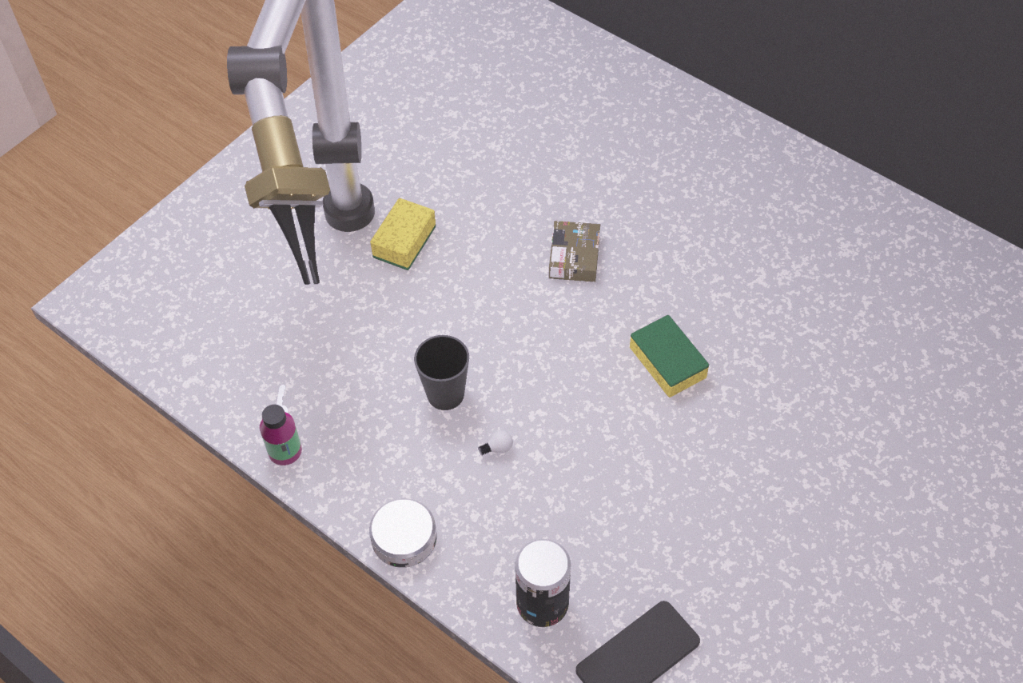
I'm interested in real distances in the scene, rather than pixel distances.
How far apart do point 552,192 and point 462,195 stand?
0.140 meters

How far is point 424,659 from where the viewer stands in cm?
236.1

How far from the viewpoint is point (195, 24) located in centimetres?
329.6

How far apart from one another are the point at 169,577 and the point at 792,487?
1270 millimetres

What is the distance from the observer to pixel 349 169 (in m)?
1.897

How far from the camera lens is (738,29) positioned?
2.021 meters

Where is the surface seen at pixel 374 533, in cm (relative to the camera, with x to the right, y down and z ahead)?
(-17.4, 24.4, 166.7)

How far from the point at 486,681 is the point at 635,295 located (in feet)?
2.715

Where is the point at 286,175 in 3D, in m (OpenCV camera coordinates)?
(-0.269, -0.198, 1.565)

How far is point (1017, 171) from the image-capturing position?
1855 mm

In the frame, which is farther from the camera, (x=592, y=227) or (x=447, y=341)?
(x=592, y=227)

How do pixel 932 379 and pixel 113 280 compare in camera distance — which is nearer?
pixel 932 379

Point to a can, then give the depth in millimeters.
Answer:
(543, 582), 1532 millimeters

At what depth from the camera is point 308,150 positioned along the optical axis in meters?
2.080

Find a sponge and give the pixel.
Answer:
(669, 356)

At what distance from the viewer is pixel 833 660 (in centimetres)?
160.1

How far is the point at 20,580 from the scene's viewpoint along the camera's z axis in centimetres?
245.9

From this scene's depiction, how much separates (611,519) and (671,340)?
27.7cm

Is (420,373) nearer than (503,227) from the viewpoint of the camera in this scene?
Yes
